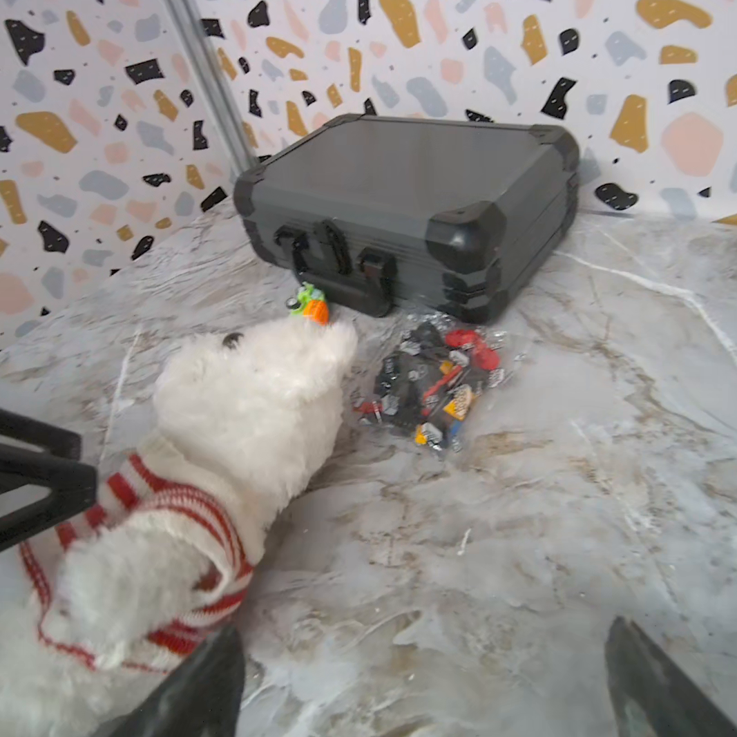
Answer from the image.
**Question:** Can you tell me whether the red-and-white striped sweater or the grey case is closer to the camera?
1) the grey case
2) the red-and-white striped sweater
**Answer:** 2)

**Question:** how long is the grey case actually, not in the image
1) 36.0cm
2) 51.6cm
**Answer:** 1)

